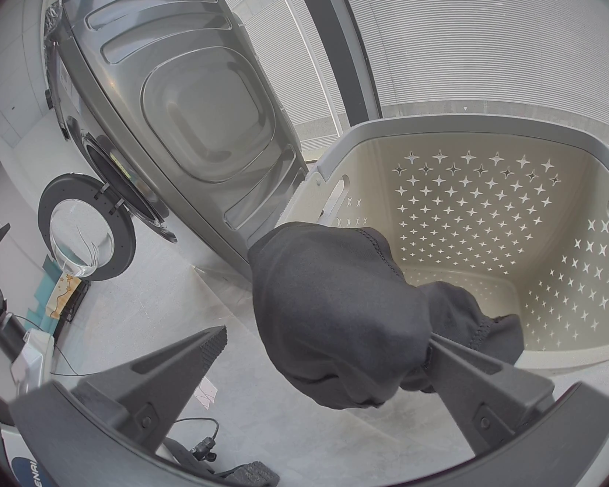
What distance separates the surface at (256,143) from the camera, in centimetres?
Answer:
40.1
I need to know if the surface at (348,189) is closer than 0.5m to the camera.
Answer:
Yes
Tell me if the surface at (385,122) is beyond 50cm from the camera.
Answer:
No
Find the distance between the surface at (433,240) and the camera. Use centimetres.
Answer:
34.3
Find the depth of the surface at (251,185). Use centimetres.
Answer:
40.7
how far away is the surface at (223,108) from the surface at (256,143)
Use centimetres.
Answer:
11.1
